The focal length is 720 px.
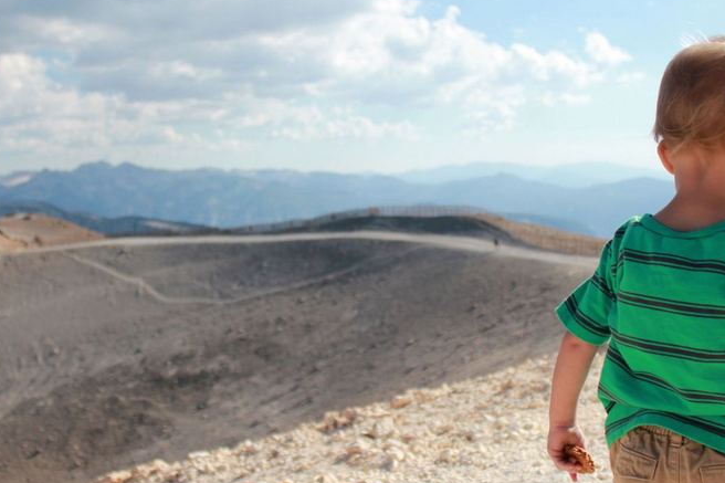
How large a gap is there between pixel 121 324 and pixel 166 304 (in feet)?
10.6

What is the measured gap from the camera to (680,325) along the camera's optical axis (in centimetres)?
259

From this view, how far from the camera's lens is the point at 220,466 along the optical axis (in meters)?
11.9

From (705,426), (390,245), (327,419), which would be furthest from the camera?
(390,245)

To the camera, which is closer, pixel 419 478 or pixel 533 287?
pixel 419 478

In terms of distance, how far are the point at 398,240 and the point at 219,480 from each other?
34303mm

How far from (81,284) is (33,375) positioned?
32.6 feet

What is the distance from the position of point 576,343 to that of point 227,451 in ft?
36.4

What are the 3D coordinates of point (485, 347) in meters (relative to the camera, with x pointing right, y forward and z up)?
(4.11, 24.17, -3.52)

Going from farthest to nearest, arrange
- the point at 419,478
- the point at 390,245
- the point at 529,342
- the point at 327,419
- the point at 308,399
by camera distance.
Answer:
the point at 390,245, the point at 308,399, the point at 529,342, the point at 327,419, the point at 419,478

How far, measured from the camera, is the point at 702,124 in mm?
2516

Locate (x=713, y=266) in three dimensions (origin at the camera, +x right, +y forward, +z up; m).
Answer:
(1.21, 2.47, -0.09)

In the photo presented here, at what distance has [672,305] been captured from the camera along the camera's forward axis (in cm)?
258

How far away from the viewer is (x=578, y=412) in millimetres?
9278

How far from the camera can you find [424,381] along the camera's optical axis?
2264cm

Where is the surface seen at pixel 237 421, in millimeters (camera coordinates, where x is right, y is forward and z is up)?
(-4536, 26770, -6515)

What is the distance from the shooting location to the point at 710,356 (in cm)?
254

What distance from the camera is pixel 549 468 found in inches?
290

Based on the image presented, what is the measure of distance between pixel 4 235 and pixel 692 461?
70149mm

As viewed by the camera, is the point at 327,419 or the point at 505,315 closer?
the point at 327,419

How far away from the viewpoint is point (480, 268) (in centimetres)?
3530

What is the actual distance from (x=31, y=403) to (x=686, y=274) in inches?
1358

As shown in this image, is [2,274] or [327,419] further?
[2,274]
